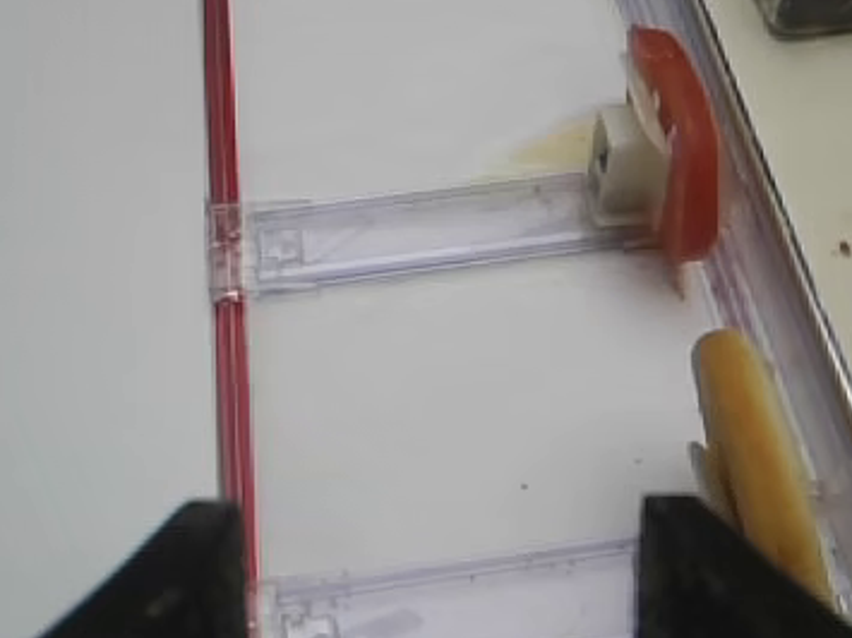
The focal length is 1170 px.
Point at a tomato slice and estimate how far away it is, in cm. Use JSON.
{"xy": [690, 207], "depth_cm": 36.1}
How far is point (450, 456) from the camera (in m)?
0.364
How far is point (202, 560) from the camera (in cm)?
10.1
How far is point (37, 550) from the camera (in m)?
0.352
